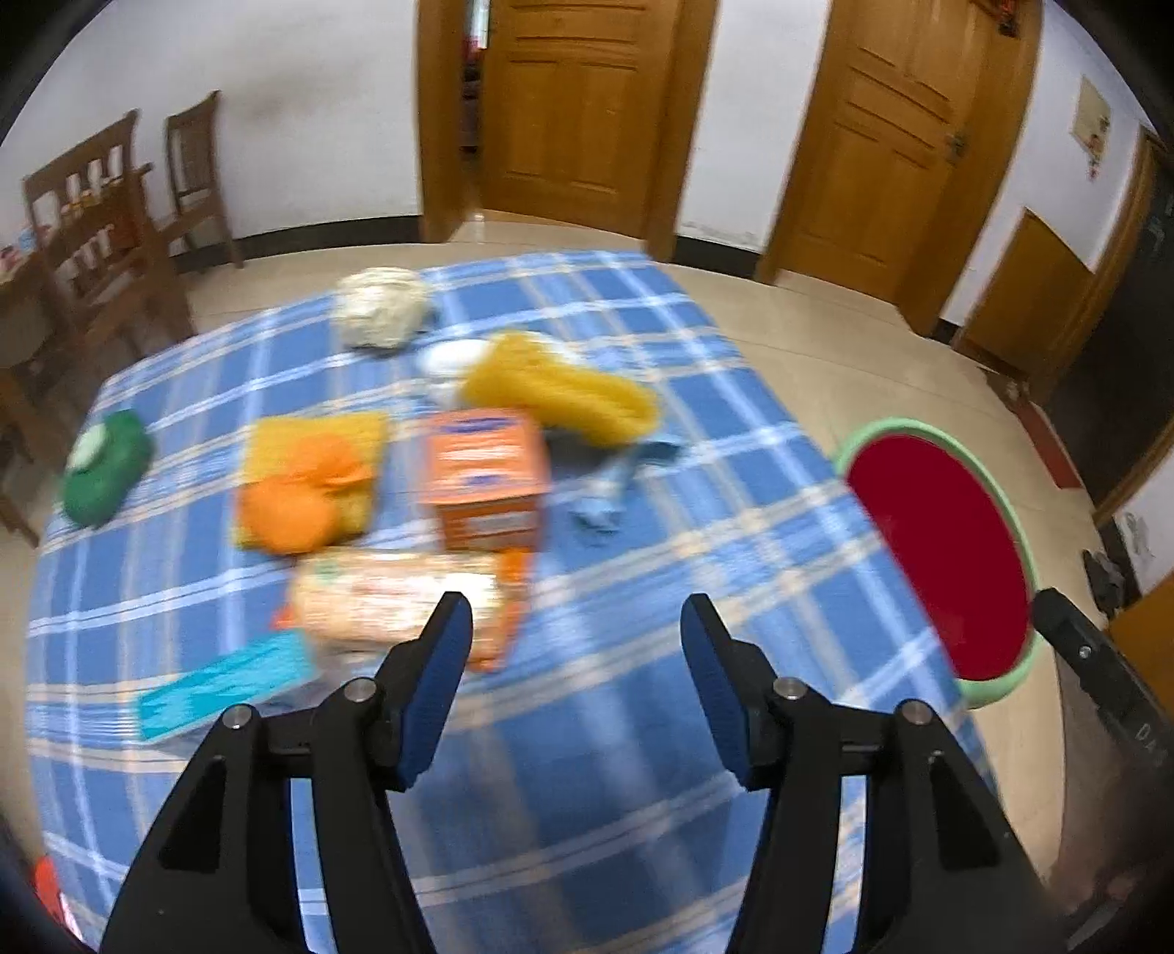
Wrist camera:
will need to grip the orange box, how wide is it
0.047 m
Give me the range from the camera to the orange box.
0.166 m
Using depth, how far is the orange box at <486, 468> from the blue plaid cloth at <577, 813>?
0.134 m
